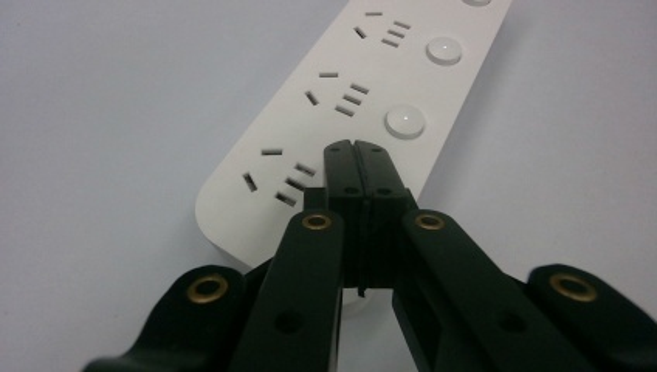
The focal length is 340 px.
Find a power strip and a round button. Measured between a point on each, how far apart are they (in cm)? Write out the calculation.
Power strip: pixel (375, 89), depth: about 13.9 cm
Round button: pixel (405, 118), depth: about 13.0 cm
Offset across the image: about 1.7 cm
Depth offset = 13.9 - 13.0 = 0.9 cm
Distance = sqrt(offset across the image^2 + depth offset^2) = sqrt(1.7^2 + 0.9^2) = 1.9 cm
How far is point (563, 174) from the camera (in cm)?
15.4
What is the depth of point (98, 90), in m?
0.180
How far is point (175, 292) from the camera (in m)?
0.060
